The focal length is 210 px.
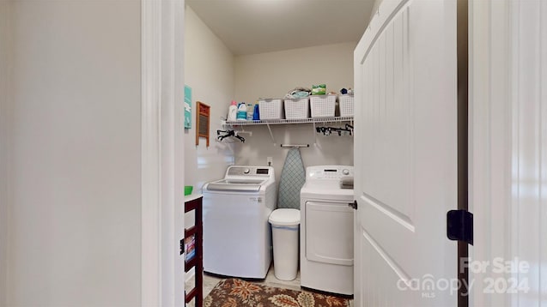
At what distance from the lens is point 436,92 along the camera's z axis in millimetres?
633

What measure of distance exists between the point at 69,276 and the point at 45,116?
0.59 metres

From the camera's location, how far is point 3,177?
0.82 metres

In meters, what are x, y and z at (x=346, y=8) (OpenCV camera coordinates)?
(0.69, -1.36, 1.98)

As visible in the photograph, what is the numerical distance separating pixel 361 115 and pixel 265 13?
151 cm

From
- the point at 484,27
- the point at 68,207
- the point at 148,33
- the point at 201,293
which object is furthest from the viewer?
the point at 201,293

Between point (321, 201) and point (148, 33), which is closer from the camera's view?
point (148, 33)

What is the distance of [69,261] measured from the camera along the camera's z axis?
0.75m

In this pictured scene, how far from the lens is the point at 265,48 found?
2.69 meters

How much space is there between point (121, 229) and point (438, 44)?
1.13m

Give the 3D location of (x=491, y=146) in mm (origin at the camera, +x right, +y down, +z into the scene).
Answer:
(526, -17, 507)

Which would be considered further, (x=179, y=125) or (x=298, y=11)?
(x=298, y=11)

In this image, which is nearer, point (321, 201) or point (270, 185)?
point (321, 201)

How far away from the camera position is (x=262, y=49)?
2715 mm

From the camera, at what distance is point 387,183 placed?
2.97ft

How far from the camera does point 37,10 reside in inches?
31.2

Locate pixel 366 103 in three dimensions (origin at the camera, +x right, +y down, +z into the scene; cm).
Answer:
(52, -28, 118)

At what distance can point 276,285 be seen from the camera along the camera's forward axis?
6.41 ft

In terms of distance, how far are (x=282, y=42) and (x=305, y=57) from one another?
35cm

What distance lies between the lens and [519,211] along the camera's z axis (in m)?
0.47

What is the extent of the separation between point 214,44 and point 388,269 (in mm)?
2573

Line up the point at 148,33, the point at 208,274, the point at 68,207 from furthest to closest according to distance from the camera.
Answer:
the point at 208,274
the point at 68,207
the point at 148,33

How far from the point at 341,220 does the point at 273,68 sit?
2053 millimetres
